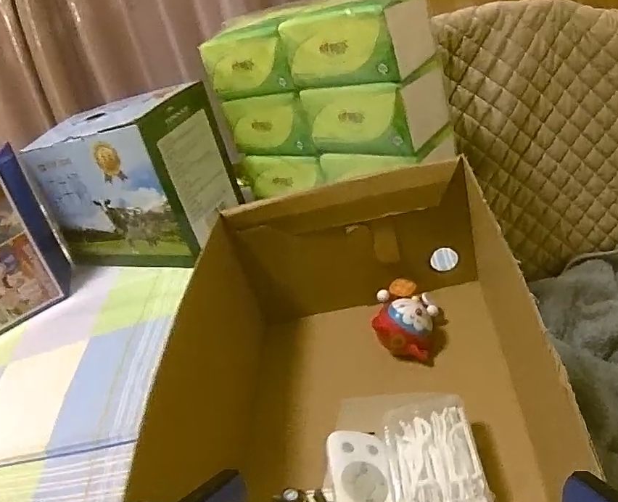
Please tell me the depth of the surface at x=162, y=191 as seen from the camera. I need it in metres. 0.609 m
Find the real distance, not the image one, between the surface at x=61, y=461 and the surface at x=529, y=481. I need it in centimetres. 41.6 cm
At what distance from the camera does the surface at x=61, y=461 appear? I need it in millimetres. 455 mm
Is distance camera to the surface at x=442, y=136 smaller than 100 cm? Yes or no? yes
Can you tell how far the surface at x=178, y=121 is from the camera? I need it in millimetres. 616 mm
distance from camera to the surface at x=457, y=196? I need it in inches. 17.4 in
